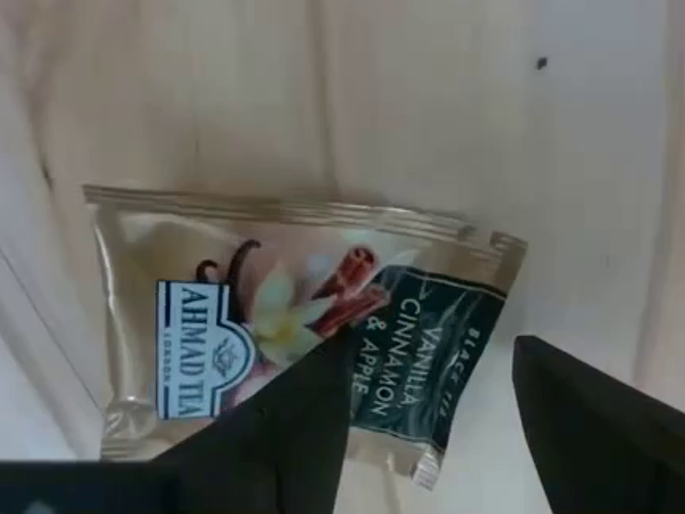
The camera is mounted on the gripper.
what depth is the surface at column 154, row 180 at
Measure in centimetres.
8.7 centimeters
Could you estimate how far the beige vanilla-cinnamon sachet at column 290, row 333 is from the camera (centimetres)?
9.5 centimeters
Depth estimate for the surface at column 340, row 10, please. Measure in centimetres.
7.4 centimeters
